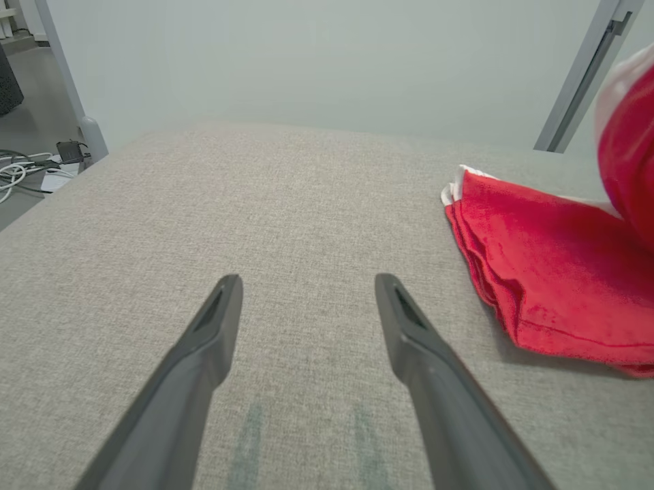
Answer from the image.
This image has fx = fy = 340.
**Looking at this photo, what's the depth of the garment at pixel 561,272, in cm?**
19.8

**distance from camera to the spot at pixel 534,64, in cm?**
52.4

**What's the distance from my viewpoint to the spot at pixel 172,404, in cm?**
6.3

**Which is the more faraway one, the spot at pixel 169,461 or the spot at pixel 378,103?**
spot at pixel 378,103

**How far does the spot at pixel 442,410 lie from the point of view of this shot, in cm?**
6.2

